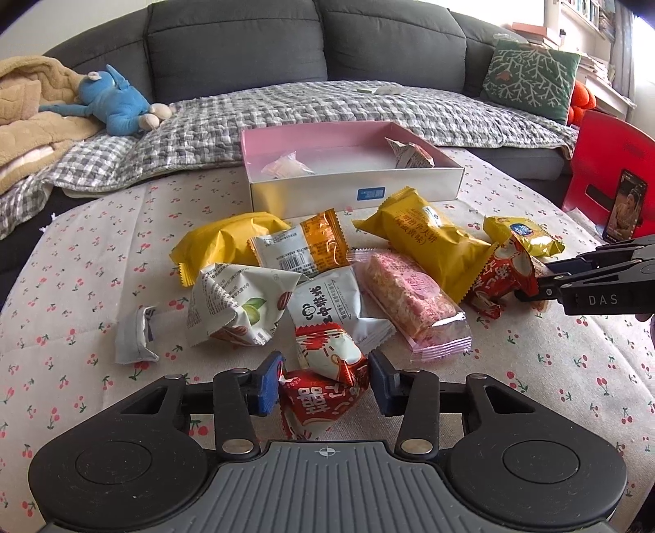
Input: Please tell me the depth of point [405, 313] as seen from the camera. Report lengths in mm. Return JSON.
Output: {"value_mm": 185}
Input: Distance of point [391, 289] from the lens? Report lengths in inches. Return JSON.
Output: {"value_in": 8}
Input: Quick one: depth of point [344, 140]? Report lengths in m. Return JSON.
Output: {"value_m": 0.46}
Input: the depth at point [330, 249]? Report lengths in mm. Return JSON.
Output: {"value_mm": 241}
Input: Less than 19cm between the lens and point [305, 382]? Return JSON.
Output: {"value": true}
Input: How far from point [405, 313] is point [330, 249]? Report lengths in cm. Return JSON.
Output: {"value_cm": 9}
